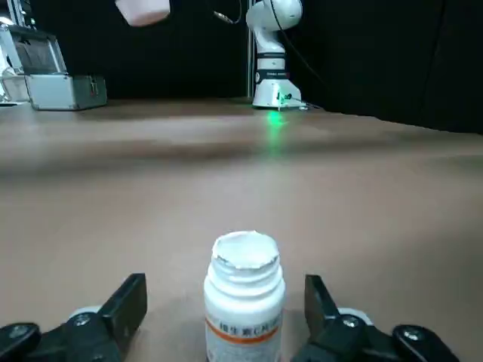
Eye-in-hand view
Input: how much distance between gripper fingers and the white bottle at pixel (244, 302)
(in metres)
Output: 0.048 metres from the fingertips.
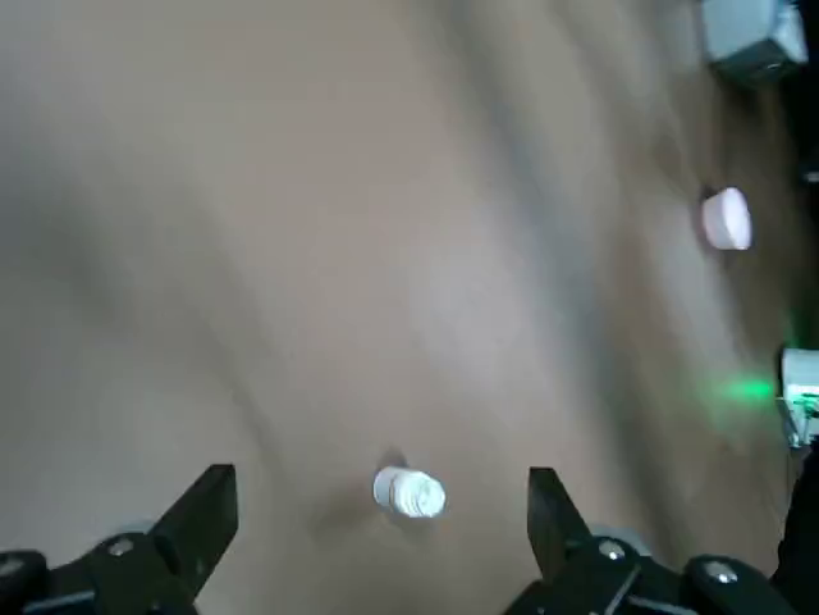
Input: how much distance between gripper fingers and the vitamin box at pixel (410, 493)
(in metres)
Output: 0.233 metres from the fingertips.
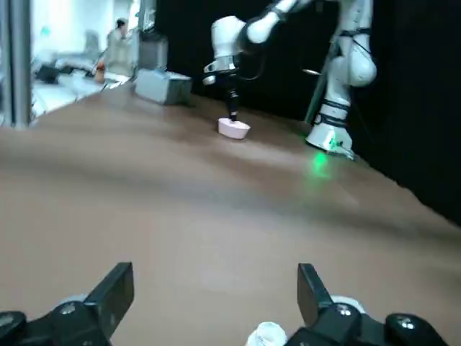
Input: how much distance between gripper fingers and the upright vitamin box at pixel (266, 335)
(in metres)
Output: 0.120 metres from the fingertips.
